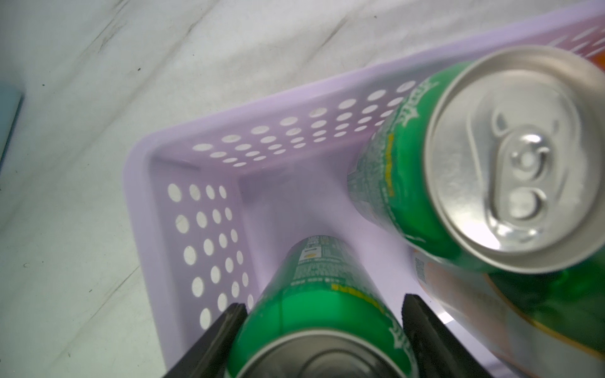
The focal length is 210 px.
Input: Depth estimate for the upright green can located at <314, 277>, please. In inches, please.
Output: About 3.0 in from the camera.
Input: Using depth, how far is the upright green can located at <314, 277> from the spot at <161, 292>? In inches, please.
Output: Roughly 2.6 in in a straight line.
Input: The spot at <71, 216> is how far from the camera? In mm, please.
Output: Roughly 171 mm from the viewpoint.
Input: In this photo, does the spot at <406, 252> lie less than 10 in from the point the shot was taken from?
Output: yep
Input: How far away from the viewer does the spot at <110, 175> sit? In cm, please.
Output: 17.0 cm.
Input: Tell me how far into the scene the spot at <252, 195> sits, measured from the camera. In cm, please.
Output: It's roughly 16.7 cm from the lens.
